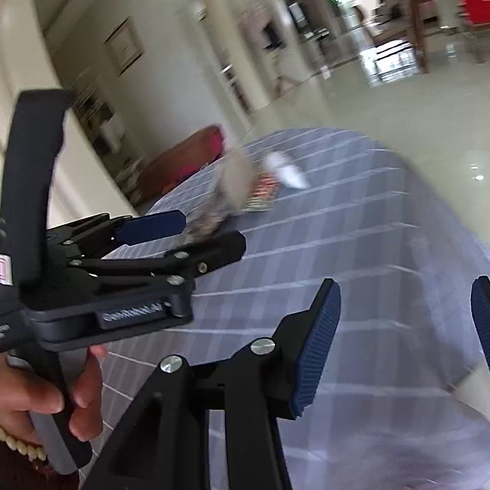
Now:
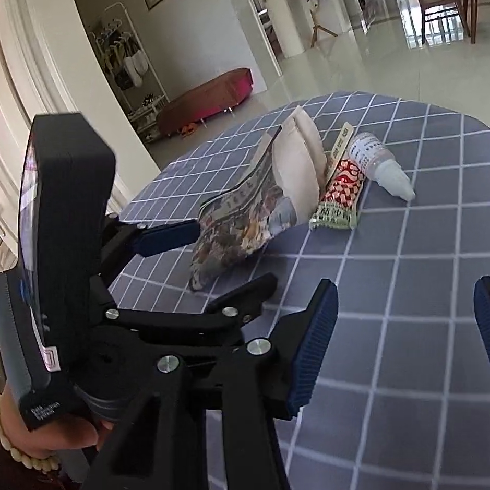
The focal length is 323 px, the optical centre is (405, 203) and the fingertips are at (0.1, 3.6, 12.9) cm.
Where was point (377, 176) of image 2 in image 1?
[284, 179]
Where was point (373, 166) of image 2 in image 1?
[279, 171]
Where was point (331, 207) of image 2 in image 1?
[257, 200]
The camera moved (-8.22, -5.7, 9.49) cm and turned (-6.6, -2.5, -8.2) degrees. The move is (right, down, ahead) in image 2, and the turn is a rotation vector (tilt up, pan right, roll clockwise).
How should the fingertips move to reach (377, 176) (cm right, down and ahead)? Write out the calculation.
Same point in image 1: (284, 179)
Lens distortion: too large to triangulate
Depth by eye ≈ 20.9 cm
Right of the camera = (x - centre x) * depth / focal length = (377 - 405) * 20.9 / 323 = -1.8 cm
Down from the camera = (y - centre y) * depth / focal length = (176 - 203) * 20.9 / 323 = -1.7 cm
From the fingertips = (right, down, depth) - fingertips = (-1.8, -1.7, 20.9) - (0.1, 3.6, 12.9) = (-1.9, -5.3, 8.0) cm
Would closing now pinch that exact spot? no
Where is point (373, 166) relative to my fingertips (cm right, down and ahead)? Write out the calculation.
Same point in image 1: (279, 171)
Lens distortion: too large to triangulate
Depth by eye ≈ 20.9 cm
Right of the camera = (x - centre x) * depth / focal length = (373 - 405) * 20.9 / 323 = -2.1 cm
Down from the camera = (y - centre y) * depth / focal length = (166 - 203) * 20.9 / 323 = -2.4 cm
From the fingertips = (right, down, depth) - fingertips = (-2.1, -2.4, 20.9) - (0.1, 3.6, 12.9) = (-2.2, -6.0, 8.0) cm
Would closing now pinch that exact spot? no
